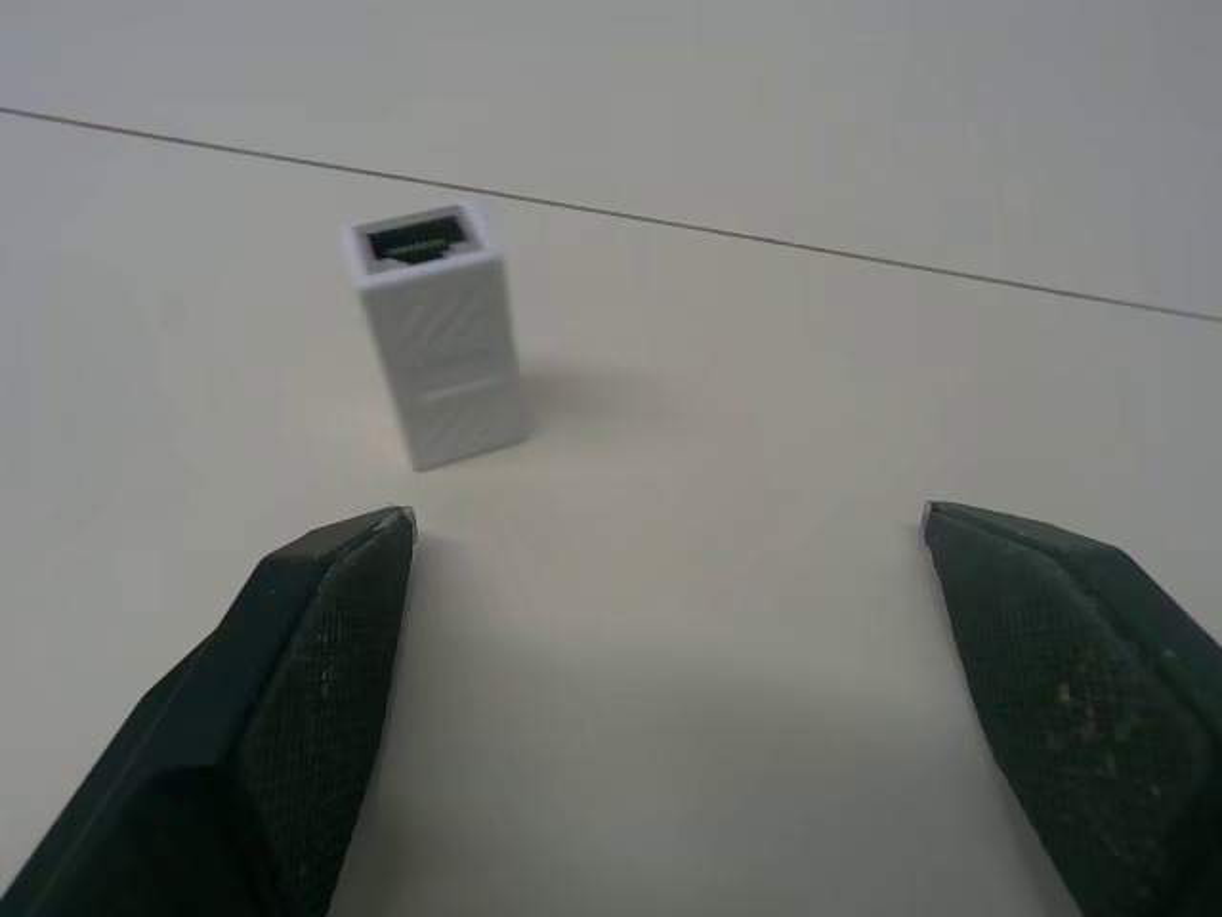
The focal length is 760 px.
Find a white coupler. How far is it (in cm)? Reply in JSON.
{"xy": [438, 337], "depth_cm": 9.5}
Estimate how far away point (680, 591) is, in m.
0.100
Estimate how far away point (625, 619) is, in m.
0.097
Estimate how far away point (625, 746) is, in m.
0.087
